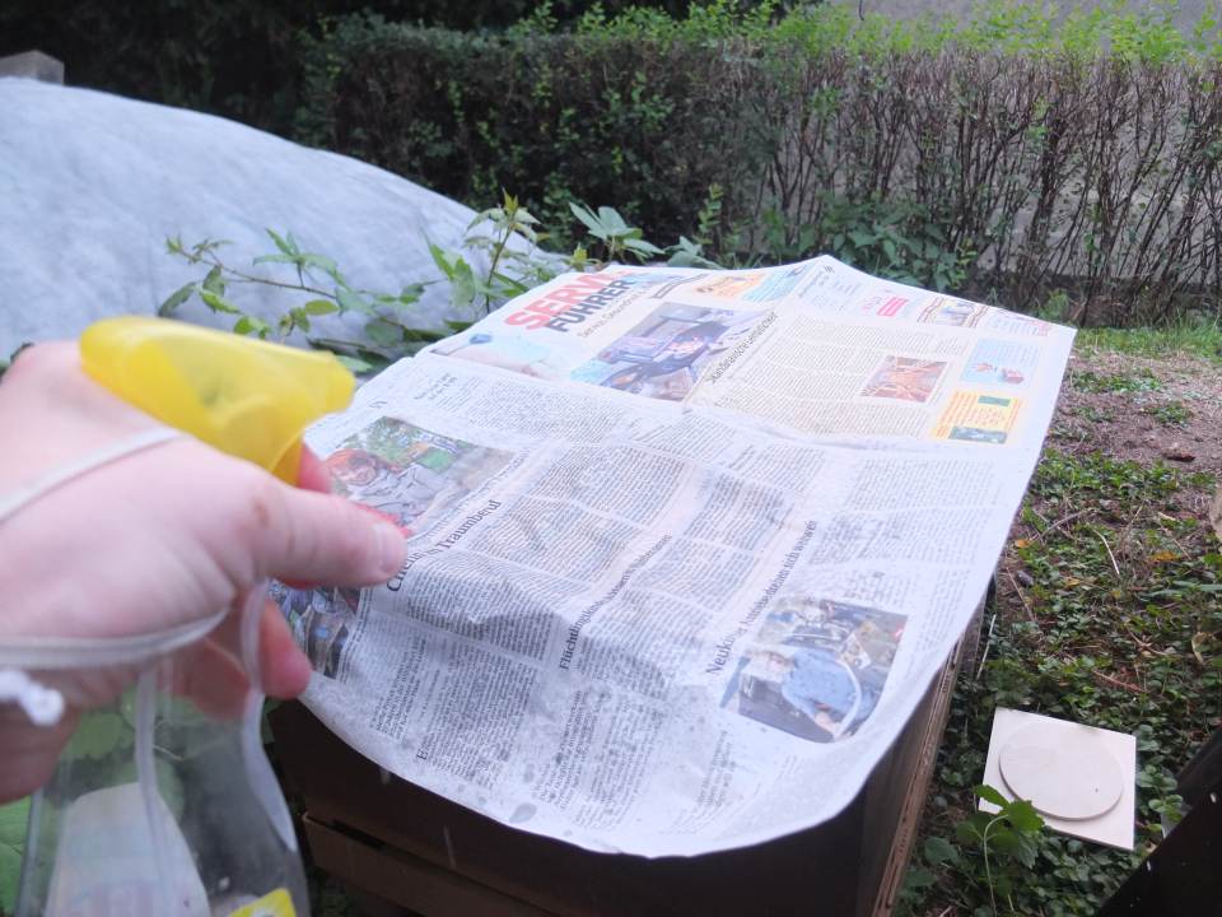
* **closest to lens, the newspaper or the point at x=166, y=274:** The newspaper.
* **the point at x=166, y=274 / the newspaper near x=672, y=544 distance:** 46.7 cm.
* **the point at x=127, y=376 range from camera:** 53.4 cm.
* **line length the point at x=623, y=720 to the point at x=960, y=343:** 38.6 cm.
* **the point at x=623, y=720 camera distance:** 68.6 cm.
